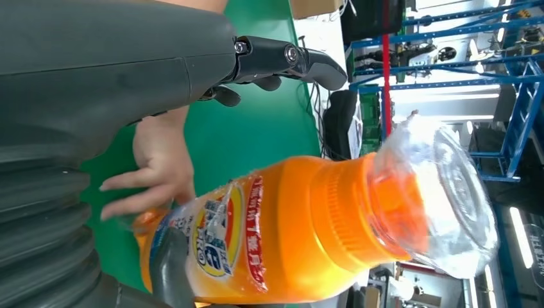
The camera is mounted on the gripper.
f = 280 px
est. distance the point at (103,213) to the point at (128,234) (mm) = 47
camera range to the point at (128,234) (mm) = 314
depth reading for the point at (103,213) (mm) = 280
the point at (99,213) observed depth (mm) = 284
